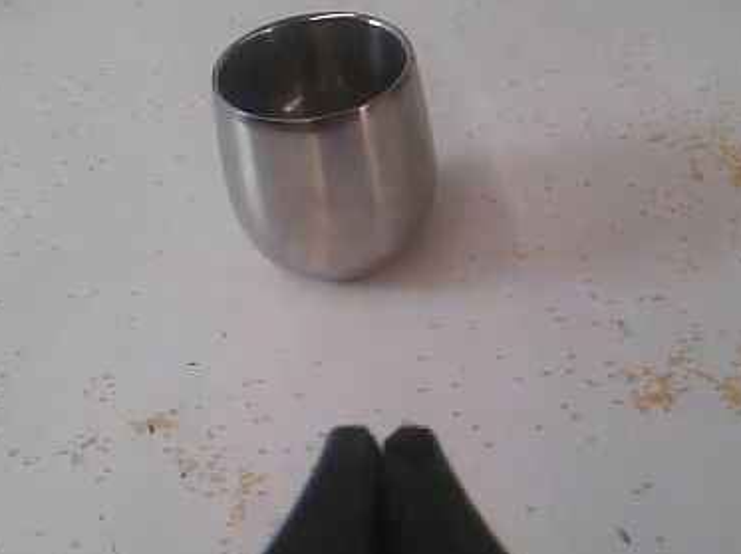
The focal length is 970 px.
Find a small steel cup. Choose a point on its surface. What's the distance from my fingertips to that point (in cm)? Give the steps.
Where the fingertips would meet: pixel (379, 498), depth ≈ 12.0 cm
Small steel cup: pixel (326, 151), depth ≈ 30.7 cm
Ahead = object depth - fingertip depth = 30.7 - 12.0 = 18.7 cm
Right of the fingertips ≈ -1.4 cm
Down from the fingertips ≈ -5.9 cm
Total distance = √(ahead² + right² + down²) = √(18.7² + (-1.4)² + (-5.9)²) = 19.7 cm
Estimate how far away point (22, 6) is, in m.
0.550
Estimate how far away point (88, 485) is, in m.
0.299
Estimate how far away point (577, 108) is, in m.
0.416
